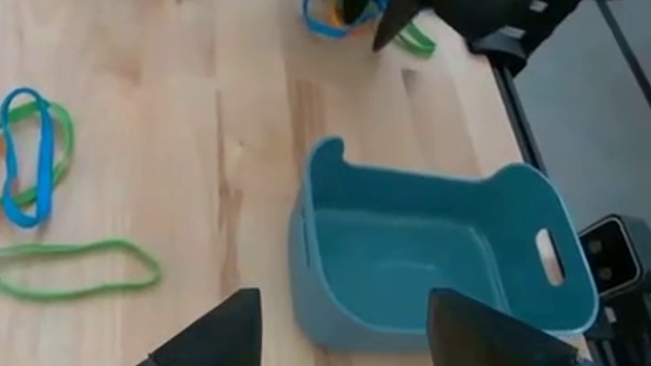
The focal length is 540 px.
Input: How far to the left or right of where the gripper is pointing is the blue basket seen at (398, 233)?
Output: Right: 2.0 inches.
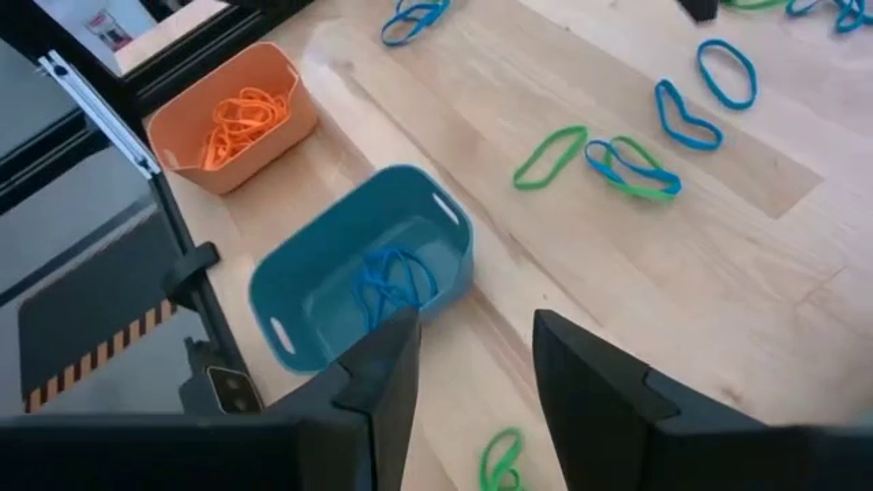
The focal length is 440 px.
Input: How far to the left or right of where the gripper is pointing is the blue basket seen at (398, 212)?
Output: Left: 1.7 inches.
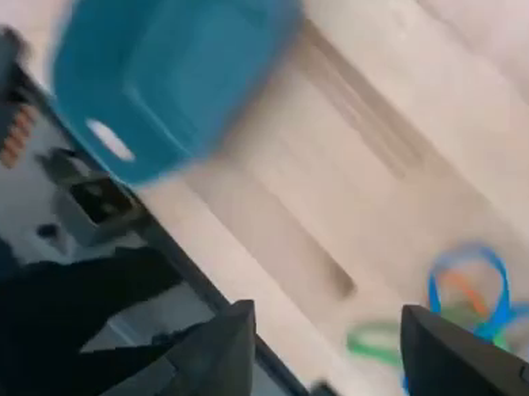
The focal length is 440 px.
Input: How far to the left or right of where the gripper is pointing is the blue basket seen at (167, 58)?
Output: Left: 3.7 inches.
